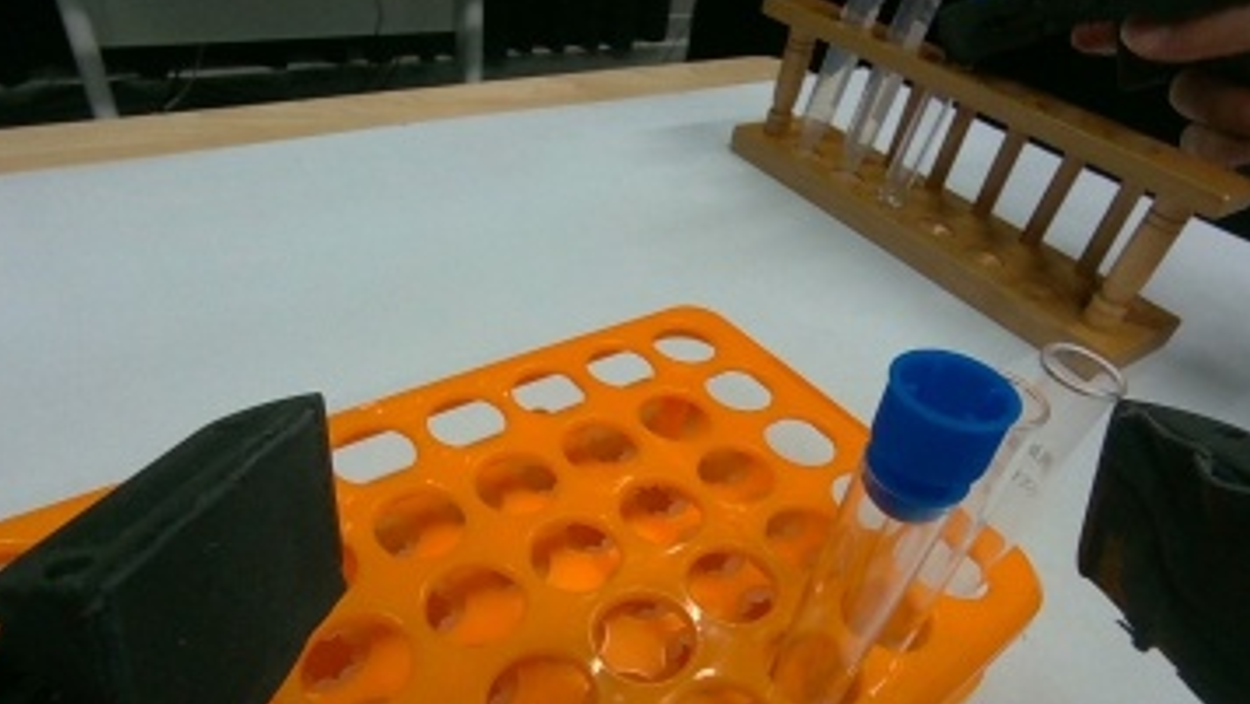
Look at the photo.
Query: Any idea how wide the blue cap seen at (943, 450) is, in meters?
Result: ~0.015 m
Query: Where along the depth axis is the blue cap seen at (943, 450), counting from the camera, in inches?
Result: ~3.6 in
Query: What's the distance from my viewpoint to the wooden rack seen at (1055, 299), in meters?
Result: ~0.340 m
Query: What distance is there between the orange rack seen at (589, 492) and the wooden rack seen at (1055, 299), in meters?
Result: ~0.272 m
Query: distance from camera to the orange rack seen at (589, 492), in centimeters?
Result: ~16.5 cm
